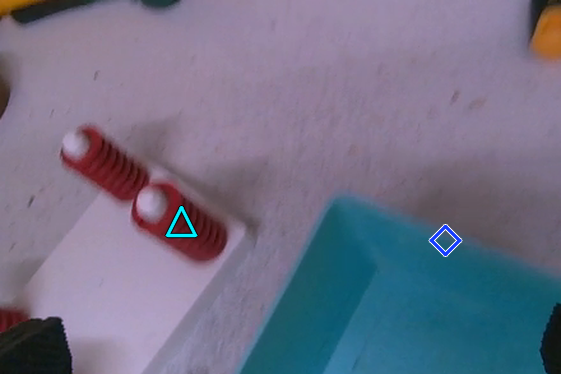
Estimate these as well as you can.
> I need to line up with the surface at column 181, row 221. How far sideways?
0.059 m to the left
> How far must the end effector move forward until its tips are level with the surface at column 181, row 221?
approximately 0.140 m
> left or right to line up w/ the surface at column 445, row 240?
right
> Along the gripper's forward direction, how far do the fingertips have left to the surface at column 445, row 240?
approximately 0.084 m
